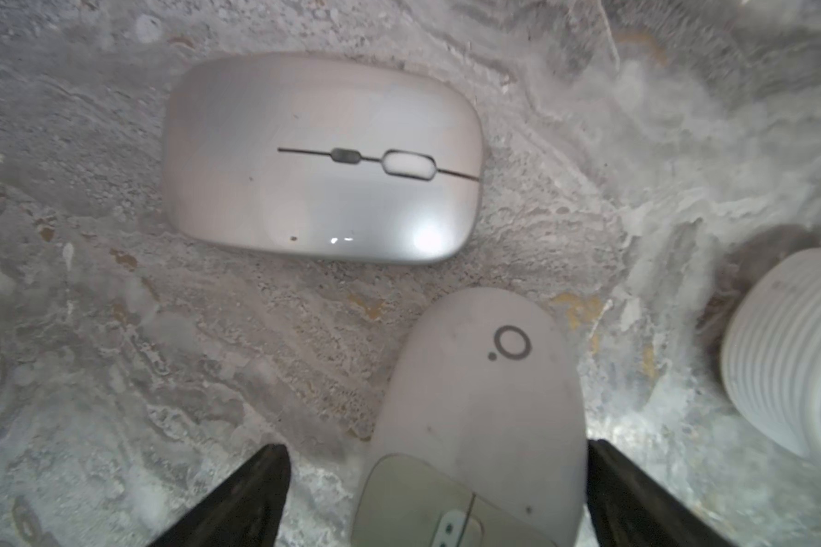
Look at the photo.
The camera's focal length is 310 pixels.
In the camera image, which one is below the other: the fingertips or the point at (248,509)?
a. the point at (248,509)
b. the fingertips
a
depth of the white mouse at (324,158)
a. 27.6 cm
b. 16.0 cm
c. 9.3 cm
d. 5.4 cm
c
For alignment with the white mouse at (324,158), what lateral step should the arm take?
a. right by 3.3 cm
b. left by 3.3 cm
b
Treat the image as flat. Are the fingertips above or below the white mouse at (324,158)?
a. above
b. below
b
